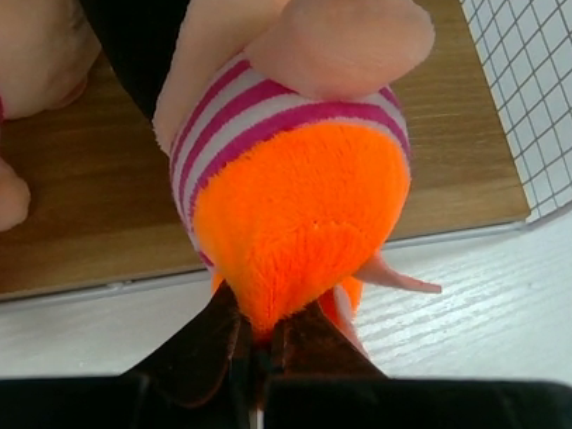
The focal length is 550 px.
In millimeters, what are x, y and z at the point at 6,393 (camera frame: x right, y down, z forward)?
(-17, 11, 34)

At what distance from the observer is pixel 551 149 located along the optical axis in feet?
0.905

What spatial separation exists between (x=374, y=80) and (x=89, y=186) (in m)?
0.151

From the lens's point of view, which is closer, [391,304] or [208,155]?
[208,155]

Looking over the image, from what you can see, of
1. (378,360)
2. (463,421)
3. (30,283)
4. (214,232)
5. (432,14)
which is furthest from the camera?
(432,14)

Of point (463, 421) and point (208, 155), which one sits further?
point (208, 155)

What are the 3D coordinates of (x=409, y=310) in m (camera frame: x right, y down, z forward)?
(0.054, 0.042, 0.240)

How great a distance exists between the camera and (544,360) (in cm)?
24.2

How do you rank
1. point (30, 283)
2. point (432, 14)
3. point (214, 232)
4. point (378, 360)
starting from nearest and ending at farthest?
point (214, 232) → point (30, 283) → point (378, 360) → point (432, 14)

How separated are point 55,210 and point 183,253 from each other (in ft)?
0.174

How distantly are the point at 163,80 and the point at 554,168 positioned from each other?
0.685 feet

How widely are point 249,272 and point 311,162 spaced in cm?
2.5

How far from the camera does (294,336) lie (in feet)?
0.306

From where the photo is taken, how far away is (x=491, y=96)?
0.269 meters

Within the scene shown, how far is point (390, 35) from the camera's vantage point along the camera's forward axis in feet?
0.331

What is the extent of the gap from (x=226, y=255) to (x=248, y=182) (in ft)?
0.050

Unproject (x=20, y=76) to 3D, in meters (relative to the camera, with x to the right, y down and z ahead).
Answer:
(-0.082, -0.043, 0.171)

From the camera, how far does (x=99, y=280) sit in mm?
215

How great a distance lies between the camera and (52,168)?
0.730 ft

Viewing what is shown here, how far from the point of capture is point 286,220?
10.7cm

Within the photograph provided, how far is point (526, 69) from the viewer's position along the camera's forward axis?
29.1 centimetres

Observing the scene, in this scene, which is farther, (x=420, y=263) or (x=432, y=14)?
(x=432, y=14)
